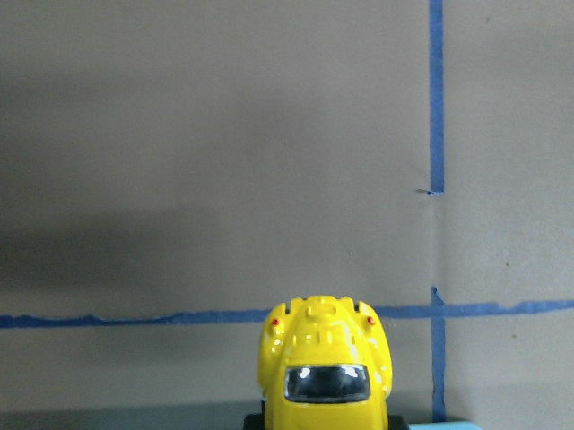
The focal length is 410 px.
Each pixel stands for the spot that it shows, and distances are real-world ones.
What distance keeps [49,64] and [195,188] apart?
136 mm

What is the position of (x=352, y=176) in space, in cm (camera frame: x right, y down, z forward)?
(4.7, -2.7, 30.2)

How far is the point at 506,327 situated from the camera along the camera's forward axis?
0.308 m

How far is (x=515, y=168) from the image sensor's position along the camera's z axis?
30.2cm

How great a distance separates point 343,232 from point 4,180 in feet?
0.817

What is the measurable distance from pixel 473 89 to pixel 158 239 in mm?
253

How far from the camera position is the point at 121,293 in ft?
0.999

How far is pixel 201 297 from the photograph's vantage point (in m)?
0.305

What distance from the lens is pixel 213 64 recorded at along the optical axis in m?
0.297

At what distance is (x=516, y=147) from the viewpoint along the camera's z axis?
0.989 ft

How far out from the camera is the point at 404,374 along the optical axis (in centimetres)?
30.9

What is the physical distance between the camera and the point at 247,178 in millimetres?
301

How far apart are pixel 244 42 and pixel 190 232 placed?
0.142 m

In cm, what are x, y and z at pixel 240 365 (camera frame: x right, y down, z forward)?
(-3.5, 11.3, 30.8)

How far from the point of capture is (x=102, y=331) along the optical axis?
305 mm

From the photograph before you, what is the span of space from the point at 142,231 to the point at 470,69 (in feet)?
0.870

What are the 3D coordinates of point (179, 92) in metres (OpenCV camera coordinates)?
(-0.078, -0.087, 0.298)

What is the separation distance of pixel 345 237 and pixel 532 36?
0.198 m
